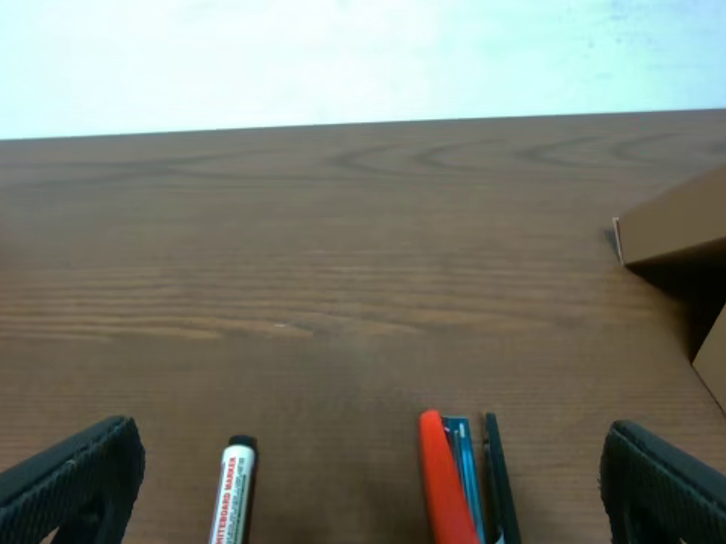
Measured in the wrist cam image, the whiteboard marker's vertical distance from the end effector's aim line is 4.9 inches down.
Only counting the approach direction, the whiteboard marker is forward of the fingertip plane by 3.4 inches.
To grasp the whiteboard marker, the jaws have to slide left.
